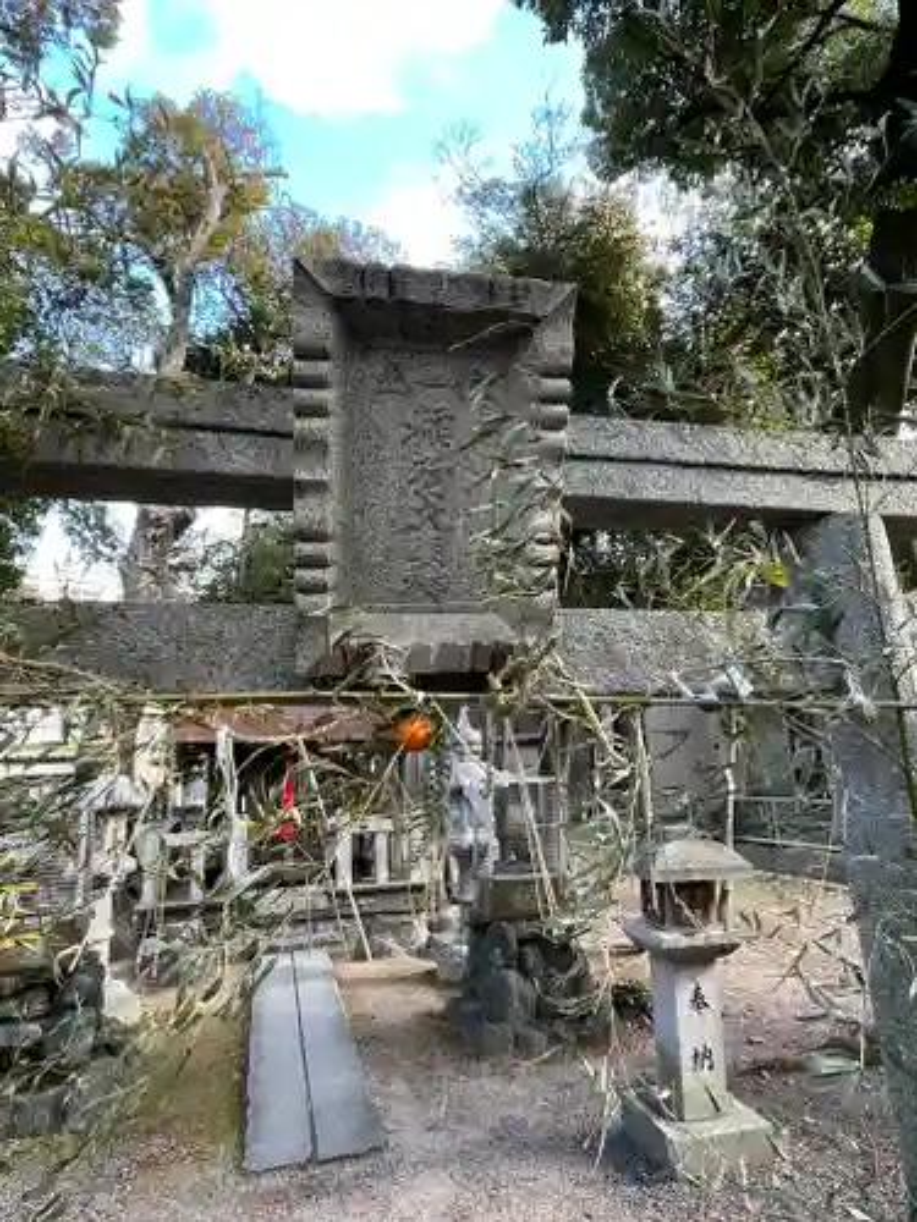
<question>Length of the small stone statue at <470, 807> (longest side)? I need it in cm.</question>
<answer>93.4cm</answer>
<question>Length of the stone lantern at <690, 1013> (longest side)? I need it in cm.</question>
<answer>118.8cm</answer>
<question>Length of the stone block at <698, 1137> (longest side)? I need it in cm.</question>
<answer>52.7cm</answer>
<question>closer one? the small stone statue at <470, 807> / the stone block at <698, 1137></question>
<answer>the stone block</answer>
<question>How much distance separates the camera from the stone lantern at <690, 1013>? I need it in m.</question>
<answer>3.418m</answer>
